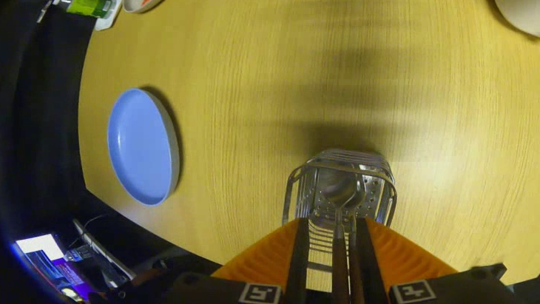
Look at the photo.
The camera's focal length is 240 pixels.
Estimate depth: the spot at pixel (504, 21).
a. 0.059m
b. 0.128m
b.
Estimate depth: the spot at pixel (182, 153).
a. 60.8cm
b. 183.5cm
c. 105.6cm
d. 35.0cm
d.
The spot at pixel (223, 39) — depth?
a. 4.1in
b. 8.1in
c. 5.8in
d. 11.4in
d.
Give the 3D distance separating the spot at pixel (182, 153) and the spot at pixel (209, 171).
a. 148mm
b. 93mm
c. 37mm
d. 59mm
d.
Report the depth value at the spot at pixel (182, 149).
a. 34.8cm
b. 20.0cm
a.
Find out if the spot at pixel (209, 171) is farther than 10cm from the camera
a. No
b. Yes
b.
